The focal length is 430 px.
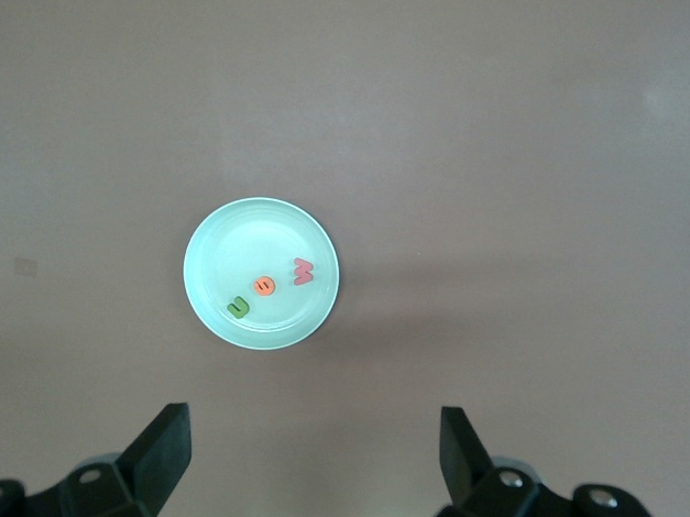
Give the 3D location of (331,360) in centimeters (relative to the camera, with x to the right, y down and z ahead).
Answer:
(-1.8, 14.0, 58.5)

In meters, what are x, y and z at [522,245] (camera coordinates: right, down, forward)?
(0.234, -0.017, 0.561)

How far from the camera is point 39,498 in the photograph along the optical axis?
0.105m

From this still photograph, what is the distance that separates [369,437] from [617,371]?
1.177 feet

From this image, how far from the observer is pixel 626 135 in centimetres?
54.0

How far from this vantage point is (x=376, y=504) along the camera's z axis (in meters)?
0.615

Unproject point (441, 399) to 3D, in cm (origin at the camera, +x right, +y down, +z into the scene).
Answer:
(13.5, 19.8, 59.1)

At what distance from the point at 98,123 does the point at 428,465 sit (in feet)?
2.110

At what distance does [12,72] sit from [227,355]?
0.450 meters

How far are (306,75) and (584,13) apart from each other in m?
0.351

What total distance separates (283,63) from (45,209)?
1.198 ft

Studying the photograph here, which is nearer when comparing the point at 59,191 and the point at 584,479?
the point at 59,191

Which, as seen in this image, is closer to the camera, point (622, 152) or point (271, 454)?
point (622, 152)

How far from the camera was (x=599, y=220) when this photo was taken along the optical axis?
555 mm

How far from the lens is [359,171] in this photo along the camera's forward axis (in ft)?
1.799

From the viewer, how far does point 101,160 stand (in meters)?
0.548

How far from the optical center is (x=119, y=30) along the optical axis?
0.524 meters

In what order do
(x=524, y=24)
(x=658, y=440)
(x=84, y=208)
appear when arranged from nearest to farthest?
(x=524, y=24), (x=84, y=208), (x=658, y=440)

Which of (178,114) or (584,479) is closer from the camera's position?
(178,114)

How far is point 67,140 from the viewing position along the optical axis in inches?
21.43

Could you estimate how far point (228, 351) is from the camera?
0.585 meters

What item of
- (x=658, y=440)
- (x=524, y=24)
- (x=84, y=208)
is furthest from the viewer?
(x=658, y=440)

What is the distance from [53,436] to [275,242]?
43.0cm
